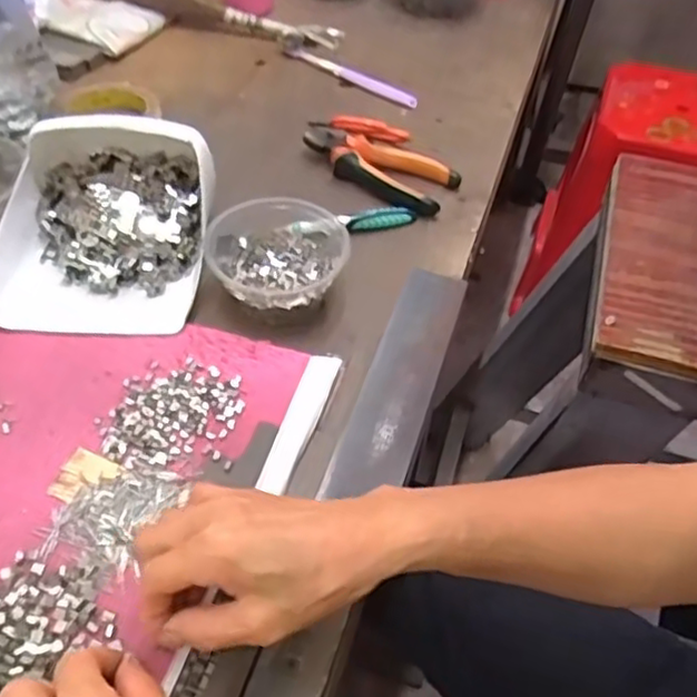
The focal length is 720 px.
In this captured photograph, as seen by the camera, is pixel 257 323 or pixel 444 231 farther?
pixel 444 231

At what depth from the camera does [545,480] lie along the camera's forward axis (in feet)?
1.281

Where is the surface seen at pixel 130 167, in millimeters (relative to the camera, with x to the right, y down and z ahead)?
(-175, -145, 577)

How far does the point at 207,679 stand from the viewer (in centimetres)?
36.4

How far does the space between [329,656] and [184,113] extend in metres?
0.543

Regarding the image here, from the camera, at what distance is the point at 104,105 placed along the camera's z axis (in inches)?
28.35

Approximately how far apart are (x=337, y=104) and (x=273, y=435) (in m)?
0.446

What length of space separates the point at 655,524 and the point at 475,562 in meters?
0.095

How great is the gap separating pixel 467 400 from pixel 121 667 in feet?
2.885

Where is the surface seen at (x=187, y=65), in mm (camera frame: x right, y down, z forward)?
(-175, -308, 781)

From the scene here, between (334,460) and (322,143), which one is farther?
(322,143)

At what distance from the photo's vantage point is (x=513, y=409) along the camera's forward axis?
116.0 cm

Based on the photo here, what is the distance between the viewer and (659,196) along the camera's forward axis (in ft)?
2.456

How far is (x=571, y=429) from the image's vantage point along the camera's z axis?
2.230 feet

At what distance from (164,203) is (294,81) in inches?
11.53

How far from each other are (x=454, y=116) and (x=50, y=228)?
0.425 meters

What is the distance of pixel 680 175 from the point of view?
77.4 centimetres

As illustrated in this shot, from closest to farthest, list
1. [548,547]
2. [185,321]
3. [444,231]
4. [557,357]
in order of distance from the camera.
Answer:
[548,547] → [185,321] → [444,231] → [557,357]

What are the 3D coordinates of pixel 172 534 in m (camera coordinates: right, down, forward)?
(-0.088, 0.093, 0.358)

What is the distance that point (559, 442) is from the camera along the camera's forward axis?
0.689 meters

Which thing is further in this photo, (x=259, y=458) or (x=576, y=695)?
(x=576, y=695)

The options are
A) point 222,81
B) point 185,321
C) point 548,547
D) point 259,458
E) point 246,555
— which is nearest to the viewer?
point 246,555

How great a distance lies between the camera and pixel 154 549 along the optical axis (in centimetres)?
35.8
